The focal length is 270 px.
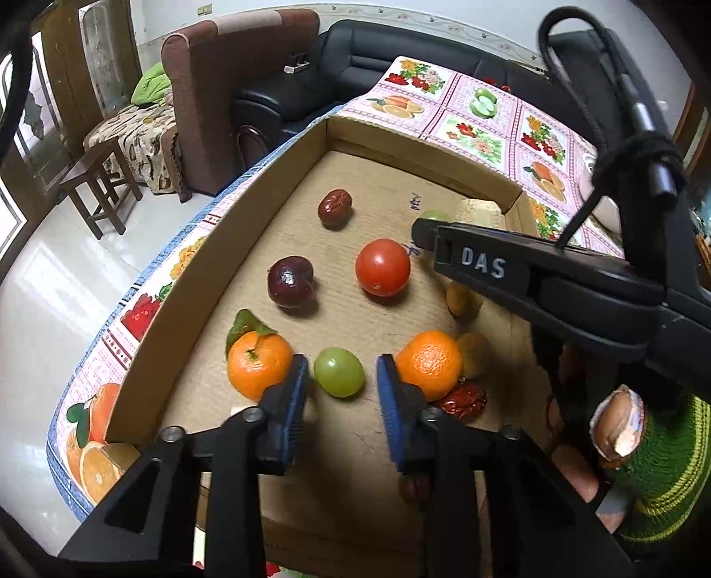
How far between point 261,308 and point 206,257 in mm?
44

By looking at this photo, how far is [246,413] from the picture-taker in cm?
7.8

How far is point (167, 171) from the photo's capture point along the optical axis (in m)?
1.165

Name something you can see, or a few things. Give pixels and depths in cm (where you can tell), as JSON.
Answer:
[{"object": "green grape", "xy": [339, 371], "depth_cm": 12.4}, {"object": "green striped sleeve", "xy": [657, 466]}, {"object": "tomato", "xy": [381, 274], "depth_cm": 14.7}, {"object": "cardboard tray", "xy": [177, 284], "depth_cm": 12.1}, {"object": "dark plum", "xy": [291, 288], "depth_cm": 14.2}]

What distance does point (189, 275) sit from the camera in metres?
0.128

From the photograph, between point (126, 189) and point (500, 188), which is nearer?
point (500, 188)

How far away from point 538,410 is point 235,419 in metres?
0.150

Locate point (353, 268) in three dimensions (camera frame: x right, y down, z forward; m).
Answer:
(0.007, -0.015, 0.176)

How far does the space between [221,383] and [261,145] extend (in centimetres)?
123.8

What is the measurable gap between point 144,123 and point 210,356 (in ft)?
6.055

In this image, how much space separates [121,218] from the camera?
1.225 metres

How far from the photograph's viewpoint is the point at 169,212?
1.253 meters

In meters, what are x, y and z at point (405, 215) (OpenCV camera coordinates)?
(0.050, -0.059, 0.207)

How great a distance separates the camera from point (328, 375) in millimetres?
125

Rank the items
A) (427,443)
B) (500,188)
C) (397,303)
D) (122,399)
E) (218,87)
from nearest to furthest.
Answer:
(427,443)
(122,399)
(397,303)
(500,188)
(218,87)

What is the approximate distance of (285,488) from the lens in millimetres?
108

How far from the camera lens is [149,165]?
1.157m

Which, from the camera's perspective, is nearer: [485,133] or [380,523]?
[380,523]
